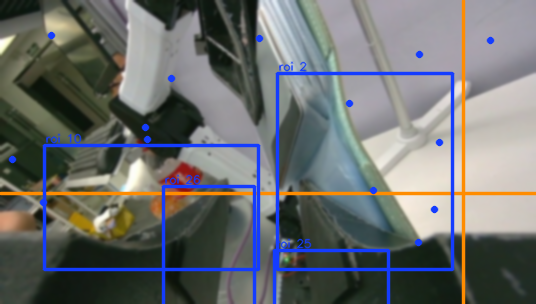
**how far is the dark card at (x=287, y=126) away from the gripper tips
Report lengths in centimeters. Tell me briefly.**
My estimate: 4.1cm.

